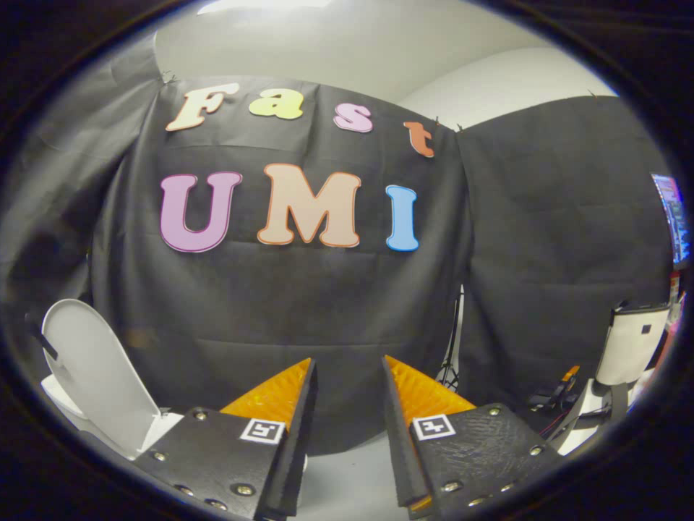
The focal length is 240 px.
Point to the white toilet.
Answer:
(57, 397)

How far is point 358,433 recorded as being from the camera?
2.513 feet

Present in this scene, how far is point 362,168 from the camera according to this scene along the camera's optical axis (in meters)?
0.87

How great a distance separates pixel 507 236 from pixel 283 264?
96.8 cm

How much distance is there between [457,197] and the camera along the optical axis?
3.453 feet

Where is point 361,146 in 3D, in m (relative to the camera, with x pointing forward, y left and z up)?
(0.885, -0.061, 0.548)

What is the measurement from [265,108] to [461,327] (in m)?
1.48

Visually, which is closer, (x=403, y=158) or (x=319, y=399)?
(x=319, y=399)

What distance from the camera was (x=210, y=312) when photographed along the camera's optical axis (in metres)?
0.67

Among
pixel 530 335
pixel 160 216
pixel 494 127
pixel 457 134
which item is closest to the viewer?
pixel 160 216

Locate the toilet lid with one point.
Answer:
(96, 373)

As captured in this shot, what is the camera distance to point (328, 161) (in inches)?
32.08

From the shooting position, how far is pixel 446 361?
3.392ft

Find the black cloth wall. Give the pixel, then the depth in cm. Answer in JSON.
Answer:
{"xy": [314, 310], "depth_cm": 76.7}

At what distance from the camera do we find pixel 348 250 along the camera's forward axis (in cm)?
81.6

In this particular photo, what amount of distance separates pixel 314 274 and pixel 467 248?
29.94 inches

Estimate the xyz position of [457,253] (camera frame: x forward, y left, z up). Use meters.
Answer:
(1.024, -0.518, 0.041)

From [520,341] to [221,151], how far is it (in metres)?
1.47

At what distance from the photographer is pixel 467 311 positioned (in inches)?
40.53

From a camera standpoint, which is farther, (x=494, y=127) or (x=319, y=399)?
(x=494, y=127)
